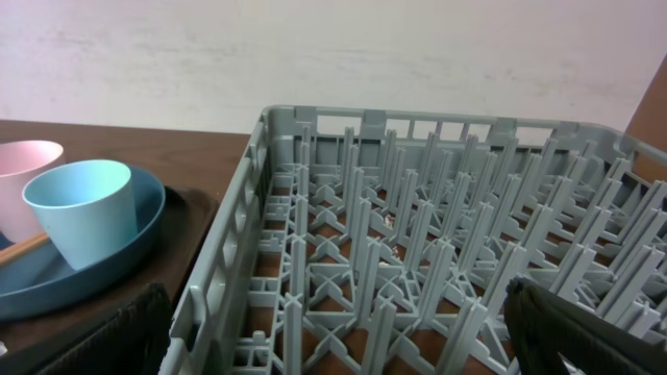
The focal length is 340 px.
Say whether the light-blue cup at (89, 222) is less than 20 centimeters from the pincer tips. no
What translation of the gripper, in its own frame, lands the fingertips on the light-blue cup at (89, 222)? left by 19.4 centimeters, down by 6.6 centimeters and forward by 15.8 centimeters
